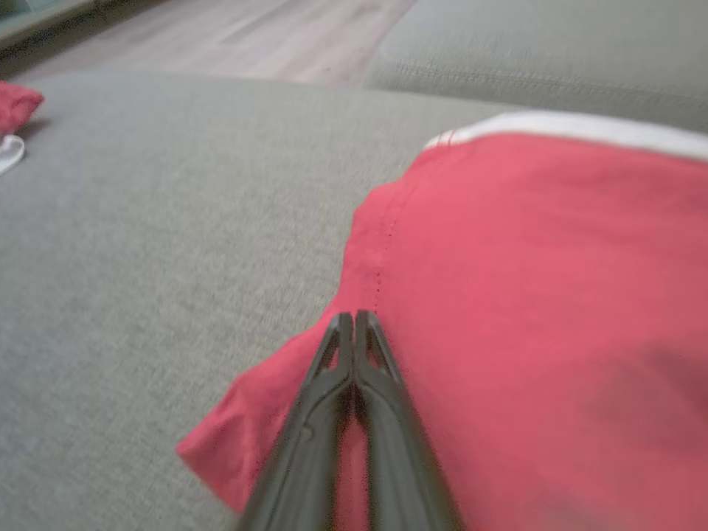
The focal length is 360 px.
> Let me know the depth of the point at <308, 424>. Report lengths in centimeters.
6.9 centimeters
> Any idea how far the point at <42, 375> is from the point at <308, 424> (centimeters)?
11.2 centimeters
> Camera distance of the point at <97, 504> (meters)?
0.091 meters
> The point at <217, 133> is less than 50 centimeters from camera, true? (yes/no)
Yes
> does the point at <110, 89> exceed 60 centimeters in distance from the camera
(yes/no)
No
